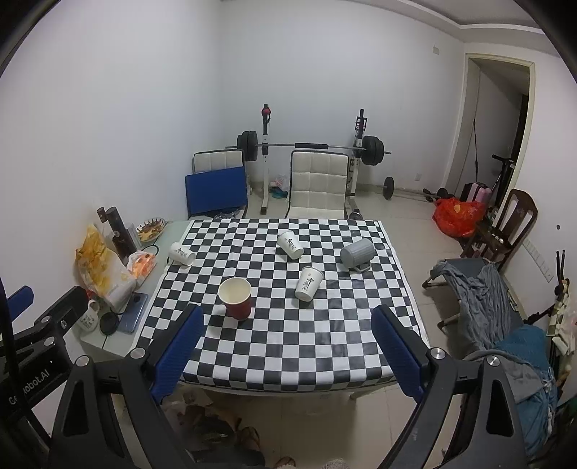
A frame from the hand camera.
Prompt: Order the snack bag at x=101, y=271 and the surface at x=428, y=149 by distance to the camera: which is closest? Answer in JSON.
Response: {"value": "snack bag at x=101, y=271"}

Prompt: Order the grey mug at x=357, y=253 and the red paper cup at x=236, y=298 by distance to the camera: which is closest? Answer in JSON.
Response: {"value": "red paper cup"}

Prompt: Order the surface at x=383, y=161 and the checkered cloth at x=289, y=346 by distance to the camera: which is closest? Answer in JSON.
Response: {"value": "checkered cloth at x=289, y=346"}

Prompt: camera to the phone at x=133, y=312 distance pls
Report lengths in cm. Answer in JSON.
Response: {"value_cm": 59.1}

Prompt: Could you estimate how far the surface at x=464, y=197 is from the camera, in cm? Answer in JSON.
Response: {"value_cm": 244.2}

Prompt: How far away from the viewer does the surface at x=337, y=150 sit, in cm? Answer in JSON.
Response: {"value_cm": 238.1}

